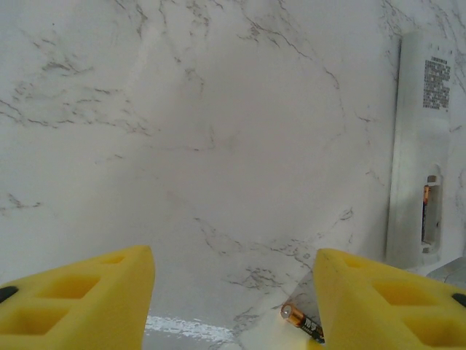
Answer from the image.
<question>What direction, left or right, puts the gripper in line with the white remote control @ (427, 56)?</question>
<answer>right</answer>
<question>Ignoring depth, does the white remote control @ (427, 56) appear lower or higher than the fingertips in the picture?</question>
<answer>higher</answer>
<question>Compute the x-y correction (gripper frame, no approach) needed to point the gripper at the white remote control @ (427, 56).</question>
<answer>14 centimeters to the right, then 5 centimeters up</answer>
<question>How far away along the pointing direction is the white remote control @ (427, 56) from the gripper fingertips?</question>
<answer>16 centimeters</answer>
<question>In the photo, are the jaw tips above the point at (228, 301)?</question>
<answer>yes</answer>
